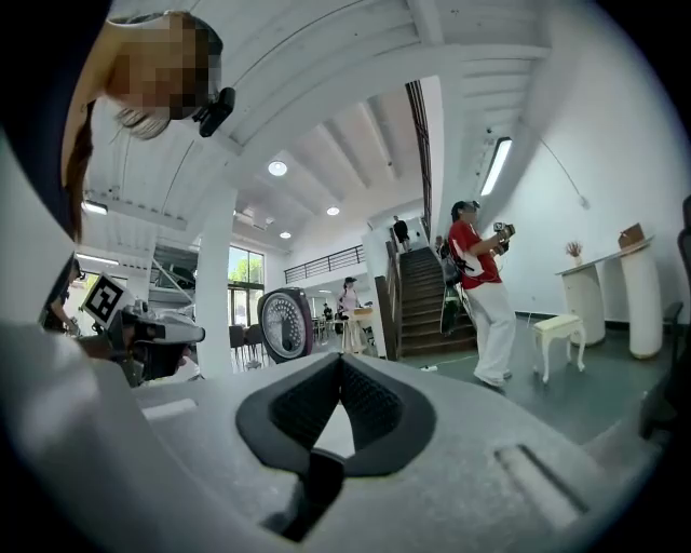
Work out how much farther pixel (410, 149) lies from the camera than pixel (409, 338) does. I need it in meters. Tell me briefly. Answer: About 1.95m.
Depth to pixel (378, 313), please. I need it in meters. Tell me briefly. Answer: 2.39m from the camera.
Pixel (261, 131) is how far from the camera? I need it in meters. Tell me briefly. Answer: Around 1.20m.
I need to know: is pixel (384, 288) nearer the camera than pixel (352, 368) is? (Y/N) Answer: N
